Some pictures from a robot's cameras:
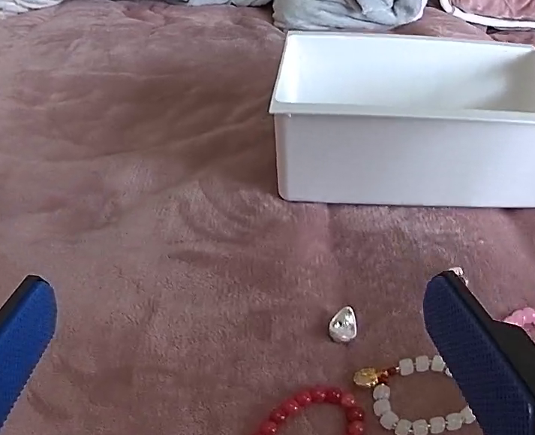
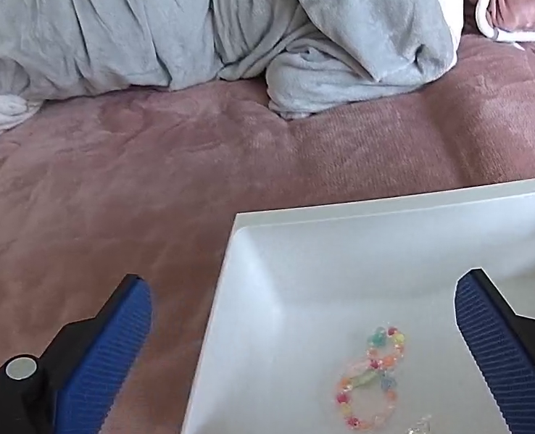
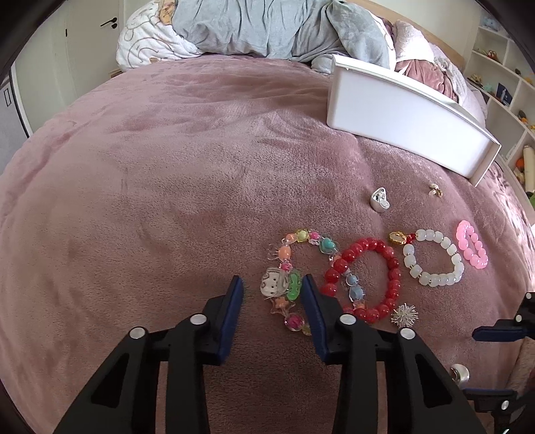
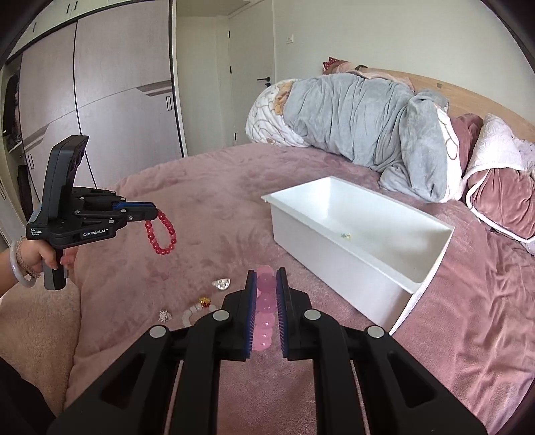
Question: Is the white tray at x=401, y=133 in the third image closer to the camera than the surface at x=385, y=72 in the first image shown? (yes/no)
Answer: yes

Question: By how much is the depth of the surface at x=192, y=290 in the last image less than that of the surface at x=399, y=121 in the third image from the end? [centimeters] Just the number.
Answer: 19.4

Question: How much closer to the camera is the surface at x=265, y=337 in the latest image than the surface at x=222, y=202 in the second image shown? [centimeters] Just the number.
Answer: 38.0

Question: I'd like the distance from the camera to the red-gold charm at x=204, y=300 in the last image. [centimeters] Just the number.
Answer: 29.0

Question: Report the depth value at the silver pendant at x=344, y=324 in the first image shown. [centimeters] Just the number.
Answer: 30.7

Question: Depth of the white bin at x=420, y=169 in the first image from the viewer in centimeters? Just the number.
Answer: 37.1

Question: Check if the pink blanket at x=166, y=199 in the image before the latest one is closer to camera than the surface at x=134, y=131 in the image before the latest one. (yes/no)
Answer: yes

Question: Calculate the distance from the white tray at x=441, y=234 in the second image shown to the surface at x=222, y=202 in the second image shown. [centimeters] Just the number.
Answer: 26.4

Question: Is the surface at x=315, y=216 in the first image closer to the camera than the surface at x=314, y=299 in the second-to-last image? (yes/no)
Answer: no

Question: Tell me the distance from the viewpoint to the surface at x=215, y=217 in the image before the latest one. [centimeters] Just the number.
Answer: 14.7

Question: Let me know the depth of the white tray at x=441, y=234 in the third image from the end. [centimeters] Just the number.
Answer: 28.9

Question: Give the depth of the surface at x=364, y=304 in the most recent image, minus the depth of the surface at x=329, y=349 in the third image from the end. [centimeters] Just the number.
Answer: -10.1

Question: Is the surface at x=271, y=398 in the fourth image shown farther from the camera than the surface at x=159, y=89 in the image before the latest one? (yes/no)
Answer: no

